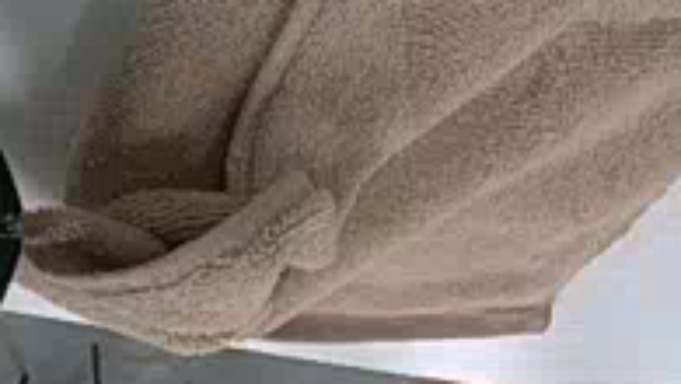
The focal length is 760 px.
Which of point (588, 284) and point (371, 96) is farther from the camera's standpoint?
point (588, 284)

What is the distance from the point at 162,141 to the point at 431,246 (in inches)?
5.28

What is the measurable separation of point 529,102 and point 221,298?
4.36 inches

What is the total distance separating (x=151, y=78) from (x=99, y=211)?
0.136ft

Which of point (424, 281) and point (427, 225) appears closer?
point (427, 225)

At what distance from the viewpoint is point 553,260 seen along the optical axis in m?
0.338

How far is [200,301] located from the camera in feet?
0.669

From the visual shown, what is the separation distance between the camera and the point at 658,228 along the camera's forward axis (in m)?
0.328

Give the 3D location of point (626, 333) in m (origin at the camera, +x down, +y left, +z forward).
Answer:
(0.078, -0.155, 0.427)

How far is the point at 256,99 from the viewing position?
210 mm

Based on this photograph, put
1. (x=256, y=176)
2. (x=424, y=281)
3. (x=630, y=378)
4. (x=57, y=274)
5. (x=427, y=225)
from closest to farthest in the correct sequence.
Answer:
1. (x=57, y=274)
2. (x=256, y=176)
3. (x=427, y=225)
4. (x=424, y=281)
5. (x=630, y=378)

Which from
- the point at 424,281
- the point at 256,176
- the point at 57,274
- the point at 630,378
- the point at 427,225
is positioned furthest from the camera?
the point at 630,378

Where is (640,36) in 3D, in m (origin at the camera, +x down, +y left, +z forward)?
(-0.044, -0.085, 0.226)

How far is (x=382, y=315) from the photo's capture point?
368mm

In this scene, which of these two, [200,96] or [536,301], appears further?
[536,301]

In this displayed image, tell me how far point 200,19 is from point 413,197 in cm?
10.6

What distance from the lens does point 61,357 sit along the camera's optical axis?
2.296 metres

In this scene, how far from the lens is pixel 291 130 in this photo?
0.718 ft

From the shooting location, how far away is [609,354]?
453 millimetres

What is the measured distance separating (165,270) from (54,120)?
6.3cm

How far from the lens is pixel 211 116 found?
216 mm

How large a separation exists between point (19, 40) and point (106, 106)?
0.092ft

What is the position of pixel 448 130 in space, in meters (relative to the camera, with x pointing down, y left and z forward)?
(-0.019, -0.033, 0.245)
